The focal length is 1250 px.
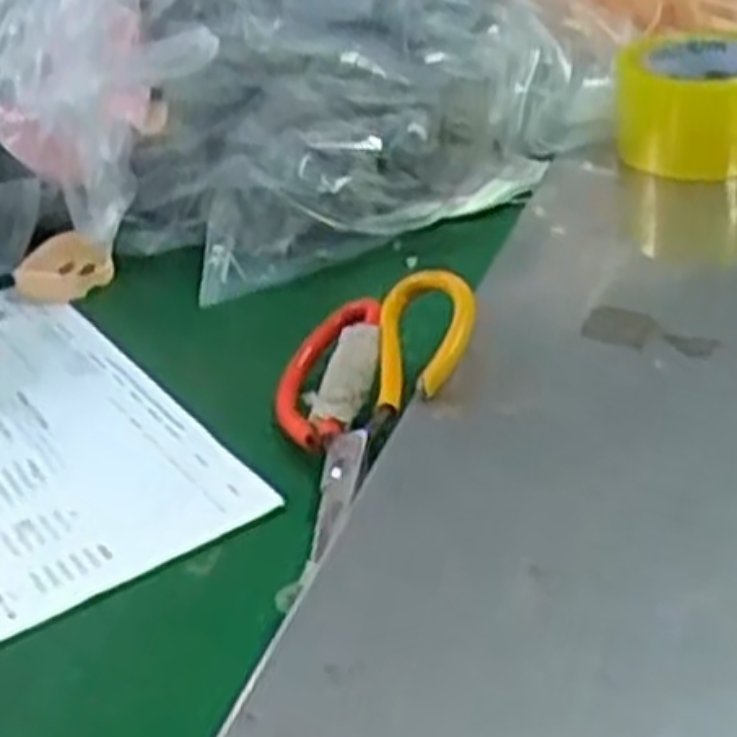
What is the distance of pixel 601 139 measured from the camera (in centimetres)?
78.3

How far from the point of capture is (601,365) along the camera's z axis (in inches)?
22.06

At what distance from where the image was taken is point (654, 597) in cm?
44.6

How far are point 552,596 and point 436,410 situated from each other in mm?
124

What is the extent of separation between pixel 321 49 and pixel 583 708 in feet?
1.50

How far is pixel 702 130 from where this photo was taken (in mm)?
725

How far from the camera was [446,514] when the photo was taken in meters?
0.48

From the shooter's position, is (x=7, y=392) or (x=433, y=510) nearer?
(x=433, y=510)

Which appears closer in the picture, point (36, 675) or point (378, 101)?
point (36, 675)

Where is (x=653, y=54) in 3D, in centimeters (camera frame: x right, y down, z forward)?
(17.0, -18.8, 73.4)

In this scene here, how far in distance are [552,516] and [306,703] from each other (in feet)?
0.40

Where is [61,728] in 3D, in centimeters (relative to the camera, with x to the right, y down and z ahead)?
(-10.7, 12.5, 44.7)

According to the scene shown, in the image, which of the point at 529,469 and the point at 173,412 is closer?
the point at 529,469

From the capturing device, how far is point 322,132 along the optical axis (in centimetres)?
72.0

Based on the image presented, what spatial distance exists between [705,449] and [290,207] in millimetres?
309

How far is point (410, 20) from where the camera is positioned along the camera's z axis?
746 millimetres

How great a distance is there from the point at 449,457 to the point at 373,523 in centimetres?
4.9

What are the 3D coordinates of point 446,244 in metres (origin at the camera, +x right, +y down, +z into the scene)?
(0.047, -0.074, 0.741)

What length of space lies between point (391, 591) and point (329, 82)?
1.239 ft

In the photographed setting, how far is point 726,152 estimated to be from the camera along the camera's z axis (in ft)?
2.41

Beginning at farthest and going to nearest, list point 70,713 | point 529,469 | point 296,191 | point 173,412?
point 296,191
point 173,412
point 529,469
point 70,713

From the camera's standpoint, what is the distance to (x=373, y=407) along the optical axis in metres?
0.57

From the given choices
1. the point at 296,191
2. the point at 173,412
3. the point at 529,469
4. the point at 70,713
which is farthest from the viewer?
the point at 296,191
